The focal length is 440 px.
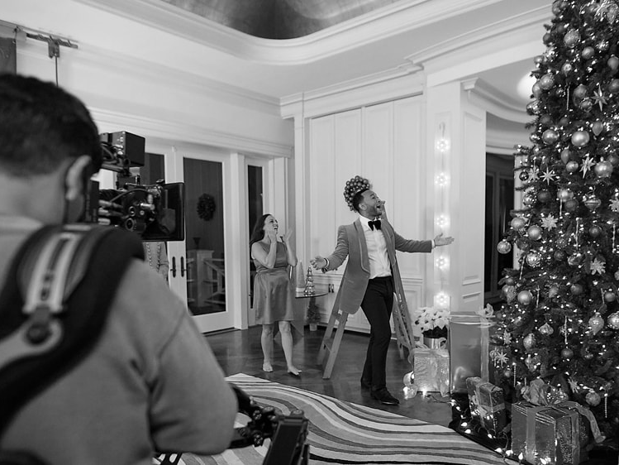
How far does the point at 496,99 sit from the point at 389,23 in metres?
1.50

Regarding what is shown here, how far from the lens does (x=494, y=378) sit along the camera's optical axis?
2.68m

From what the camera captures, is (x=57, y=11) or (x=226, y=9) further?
(x=226, y=9)

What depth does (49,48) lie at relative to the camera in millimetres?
3678

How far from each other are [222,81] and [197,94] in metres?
0.31

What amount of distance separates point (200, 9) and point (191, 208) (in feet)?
6.62

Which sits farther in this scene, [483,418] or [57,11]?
[57,11]

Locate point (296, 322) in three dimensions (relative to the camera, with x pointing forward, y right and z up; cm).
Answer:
(402, -12, -82)

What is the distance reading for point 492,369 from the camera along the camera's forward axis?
2.74 m

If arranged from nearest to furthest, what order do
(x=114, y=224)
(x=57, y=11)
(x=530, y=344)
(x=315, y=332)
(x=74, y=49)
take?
(x=114, y=224)
(x=530, y=344)
(x=57, y=11)
(x=74, y=49)
(x=315, y=332)

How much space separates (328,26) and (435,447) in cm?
369

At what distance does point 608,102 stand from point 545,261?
0.87 metres

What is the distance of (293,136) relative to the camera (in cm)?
580

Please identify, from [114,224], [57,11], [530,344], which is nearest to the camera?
[114,224]

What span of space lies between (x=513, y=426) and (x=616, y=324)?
0.74m

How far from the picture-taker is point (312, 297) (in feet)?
15.9

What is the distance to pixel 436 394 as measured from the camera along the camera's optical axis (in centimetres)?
313

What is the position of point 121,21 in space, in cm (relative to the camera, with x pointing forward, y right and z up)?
(341, -142, 160)

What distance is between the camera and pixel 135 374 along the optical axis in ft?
2.03

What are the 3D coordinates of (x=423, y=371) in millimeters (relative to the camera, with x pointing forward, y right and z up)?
(3183, 840, -1016)

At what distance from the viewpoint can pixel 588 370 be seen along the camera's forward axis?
217 cm

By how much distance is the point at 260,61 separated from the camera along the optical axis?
4296 mm

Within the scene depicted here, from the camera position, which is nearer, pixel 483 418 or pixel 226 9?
pixel 483 418
